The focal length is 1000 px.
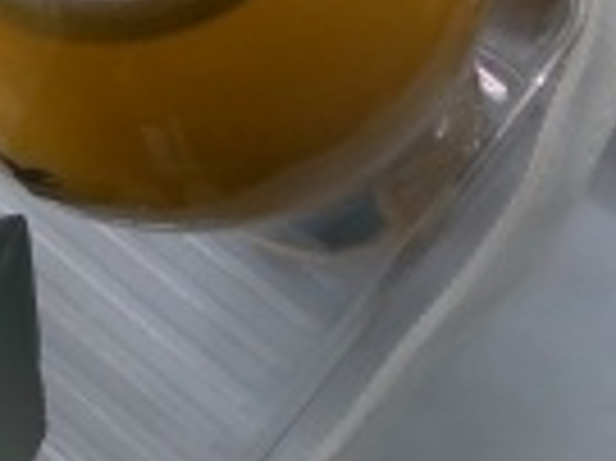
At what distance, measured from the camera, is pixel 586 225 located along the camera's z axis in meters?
0.206

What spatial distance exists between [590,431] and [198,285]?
0.289 ft

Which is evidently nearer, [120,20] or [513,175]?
[120,20]

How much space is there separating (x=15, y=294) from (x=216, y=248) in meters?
0.122

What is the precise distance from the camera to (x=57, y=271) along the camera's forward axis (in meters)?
0.222

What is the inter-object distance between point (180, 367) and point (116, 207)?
0.383 feet

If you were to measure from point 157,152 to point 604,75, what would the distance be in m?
0.077

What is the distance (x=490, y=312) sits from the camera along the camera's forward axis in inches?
8.19

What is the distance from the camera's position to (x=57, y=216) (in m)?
0.223

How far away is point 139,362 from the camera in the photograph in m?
0.219

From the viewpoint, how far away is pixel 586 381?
0.204 meters

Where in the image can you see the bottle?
[189,2]

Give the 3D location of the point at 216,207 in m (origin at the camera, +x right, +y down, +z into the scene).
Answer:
(-0.009, -0.002, 0.103)

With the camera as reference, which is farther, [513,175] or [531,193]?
[513,175]

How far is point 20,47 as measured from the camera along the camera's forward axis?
3.68 inches

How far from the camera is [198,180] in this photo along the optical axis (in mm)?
100

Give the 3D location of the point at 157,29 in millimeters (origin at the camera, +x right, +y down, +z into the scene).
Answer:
(-14, -18, 90)

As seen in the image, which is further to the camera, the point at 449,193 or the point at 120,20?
the point at 449,193
